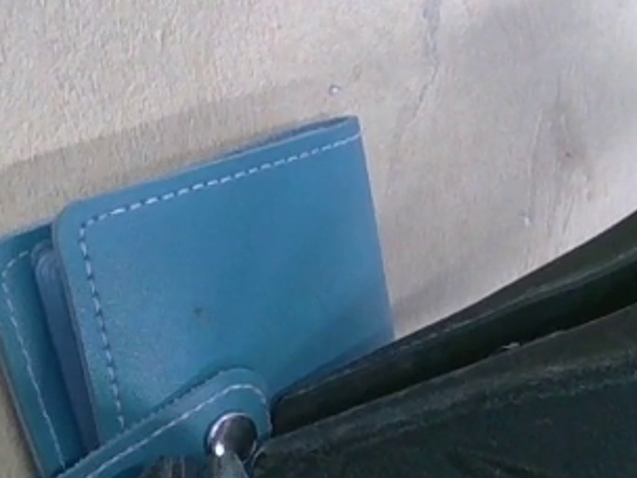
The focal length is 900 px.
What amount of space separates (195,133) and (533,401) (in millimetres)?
78

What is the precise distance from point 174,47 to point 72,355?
59 millimetres

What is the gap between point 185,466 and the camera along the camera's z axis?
129mm

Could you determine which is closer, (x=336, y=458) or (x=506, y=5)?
(x=336, y=458)

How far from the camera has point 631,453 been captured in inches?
5.09

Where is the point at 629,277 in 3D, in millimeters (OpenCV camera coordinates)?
(46, 6, 140)

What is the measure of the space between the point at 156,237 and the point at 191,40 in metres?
0.041

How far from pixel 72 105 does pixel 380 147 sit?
0.077 m

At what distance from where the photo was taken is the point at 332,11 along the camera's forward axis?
0.623 ft

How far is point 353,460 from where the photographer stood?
139 mm

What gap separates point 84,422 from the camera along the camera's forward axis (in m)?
0.143

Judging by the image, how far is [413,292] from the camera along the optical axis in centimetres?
21.5

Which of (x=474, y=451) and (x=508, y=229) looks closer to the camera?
(x=474, y=451)

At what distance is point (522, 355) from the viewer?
134 millimetres

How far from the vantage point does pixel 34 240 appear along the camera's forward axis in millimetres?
139

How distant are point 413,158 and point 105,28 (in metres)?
0.084

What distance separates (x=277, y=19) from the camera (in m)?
0.179

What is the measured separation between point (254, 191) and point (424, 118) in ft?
0.220

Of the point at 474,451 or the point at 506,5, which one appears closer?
the point at 474,451

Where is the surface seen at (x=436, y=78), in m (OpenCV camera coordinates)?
(0.027, -0.037, 0.216)

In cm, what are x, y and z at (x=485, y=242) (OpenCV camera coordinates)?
(4.2, 0.1, 23.4)
